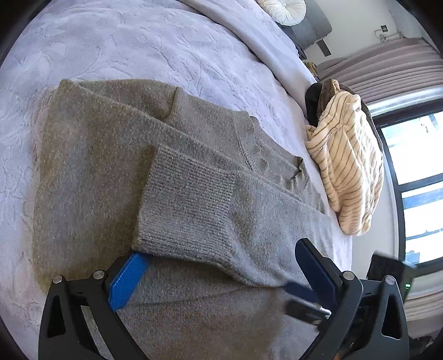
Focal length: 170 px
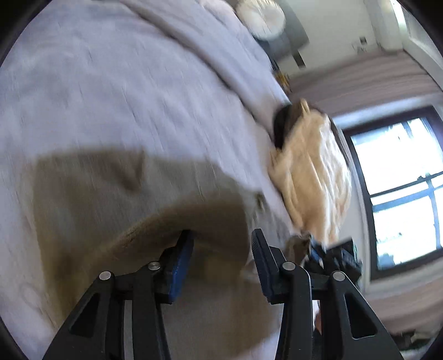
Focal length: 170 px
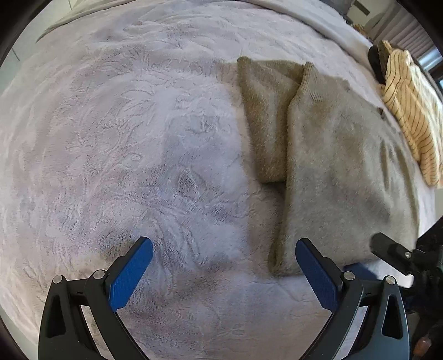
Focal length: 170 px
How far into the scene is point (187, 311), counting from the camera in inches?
About 4.3 in
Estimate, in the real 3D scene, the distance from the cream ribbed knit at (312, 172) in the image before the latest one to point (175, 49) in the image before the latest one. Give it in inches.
About 17.4 in
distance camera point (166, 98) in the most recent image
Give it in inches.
About 5.6 in
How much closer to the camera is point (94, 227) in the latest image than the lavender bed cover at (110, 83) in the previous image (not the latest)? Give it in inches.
1.2 in
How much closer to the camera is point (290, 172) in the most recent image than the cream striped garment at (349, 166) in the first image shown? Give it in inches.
7.7 in
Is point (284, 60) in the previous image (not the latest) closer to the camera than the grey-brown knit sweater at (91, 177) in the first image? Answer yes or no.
No
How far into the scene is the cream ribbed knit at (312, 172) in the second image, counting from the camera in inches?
About 16.3 in
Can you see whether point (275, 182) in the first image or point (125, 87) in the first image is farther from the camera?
Point (275, 182) in the first image
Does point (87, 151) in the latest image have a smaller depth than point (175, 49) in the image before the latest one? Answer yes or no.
Yes
